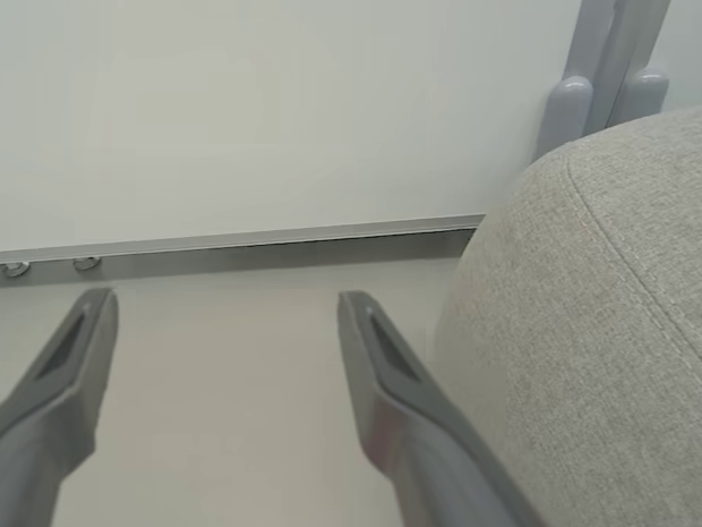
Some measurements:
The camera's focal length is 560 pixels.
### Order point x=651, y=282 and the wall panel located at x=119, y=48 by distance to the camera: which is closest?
Point x=651, y=282, it seems.

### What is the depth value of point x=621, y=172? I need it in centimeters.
Maybe 29.6 centimeters.

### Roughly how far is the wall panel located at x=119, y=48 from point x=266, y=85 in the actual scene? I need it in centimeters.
Around 14.4 centimeters.

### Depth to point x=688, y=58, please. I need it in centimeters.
About 58.9 centimeters.

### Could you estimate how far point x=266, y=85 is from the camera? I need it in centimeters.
About 53.4 centimeters from the camera.

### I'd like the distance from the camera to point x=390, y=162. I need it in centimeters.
I'd estimate 61.5 centimeters.

